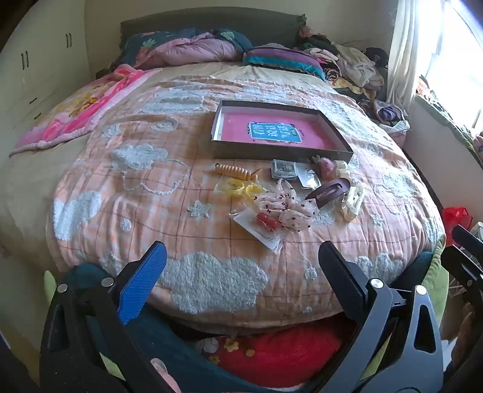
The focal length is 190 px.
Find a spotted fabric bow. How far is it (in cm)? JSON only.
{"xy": [294, 213], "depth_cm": 25.0}
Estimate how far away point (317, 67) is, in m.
1.082
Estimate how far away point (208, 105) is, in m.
0.522
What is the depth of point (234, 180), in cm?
30.2
